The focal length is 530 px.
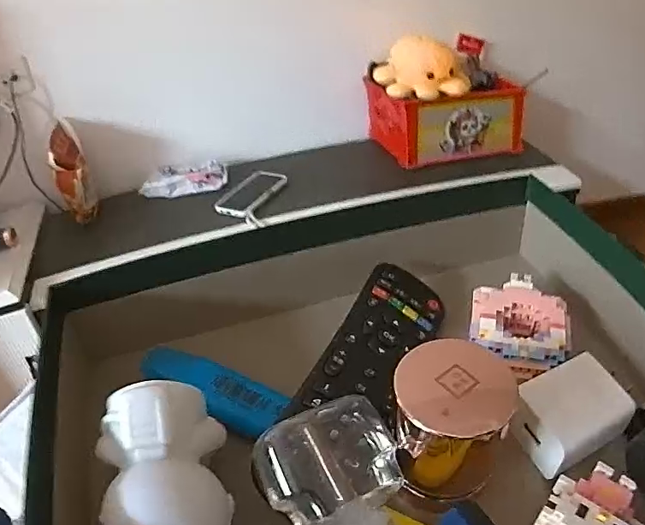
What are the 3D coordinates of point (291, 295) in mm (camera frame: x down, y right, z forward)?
(18, -17, 283)

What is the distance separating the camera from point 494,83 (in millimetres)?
1169

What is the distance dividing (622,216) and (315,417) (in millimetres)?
1906

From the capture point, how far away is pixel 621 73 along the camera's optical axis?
4.612 ft

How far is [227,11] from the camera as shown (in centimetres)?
102.7

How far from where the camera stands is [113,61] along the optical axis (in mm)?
1000

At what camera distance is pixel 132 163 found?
1.132 metres

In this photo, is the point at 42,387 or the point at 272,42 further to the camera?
the point at 272,42

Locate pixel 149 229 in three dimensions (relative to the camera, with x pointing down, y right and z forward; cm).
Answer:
(-6.9, -33.5, 99.6)

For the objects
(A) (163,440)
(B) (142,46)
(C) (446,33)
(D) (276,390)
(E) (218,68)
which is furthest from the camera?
(C) (446,33)

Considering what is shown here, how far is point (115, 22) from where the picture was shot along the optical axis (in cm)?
95.9

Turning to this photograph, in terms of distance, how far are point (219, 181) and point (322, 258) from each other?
873 millimetres

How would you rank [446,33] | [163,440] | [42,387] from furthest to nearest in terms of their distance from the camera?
[446,33] → [42,387] → [163,440]

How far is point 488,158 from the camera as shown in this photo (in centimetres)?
115.4

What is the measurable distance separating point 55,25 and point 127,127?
0.941 ft

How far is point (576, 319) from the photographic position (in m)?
0.269

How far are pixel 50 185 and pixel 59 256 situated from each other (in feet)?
0.763

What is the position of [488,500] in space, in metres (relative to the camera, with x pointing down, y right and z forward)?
(0.090, 0.070, 0.188)

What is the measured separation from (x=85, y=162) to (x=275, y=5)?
534 millimetres

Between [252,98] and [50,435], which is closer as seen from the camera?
[50,435]

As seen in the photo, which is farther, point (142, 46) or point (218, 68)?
point (218, 68)

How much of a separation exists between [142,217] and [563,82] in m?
1.213

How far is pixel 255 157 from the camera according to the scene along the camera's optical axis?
122.8 cm
